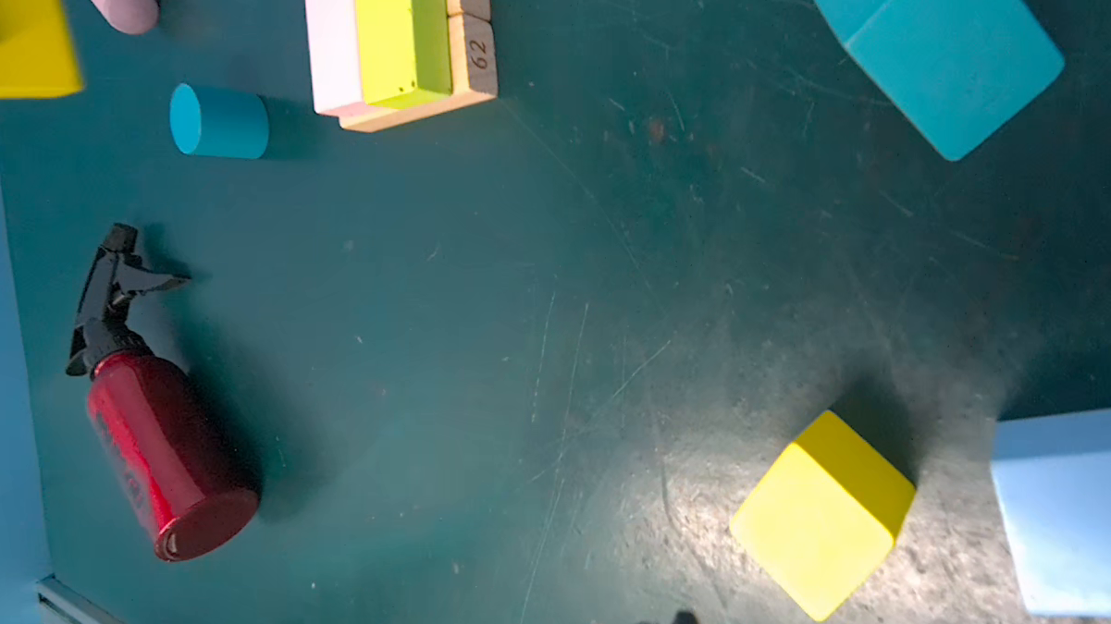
Which side edge, right or left, could the pale-blue cube at 1101,513 reach only after the longer sideways trip? left
Is the x-value of the yellow cube at 820,513 larger than that of the pale-blue cube at 1101,513 in the image? no
If the yellow cube at 820,513 were pushed to the left in the image, would it end up nearer the photo's centre? yes
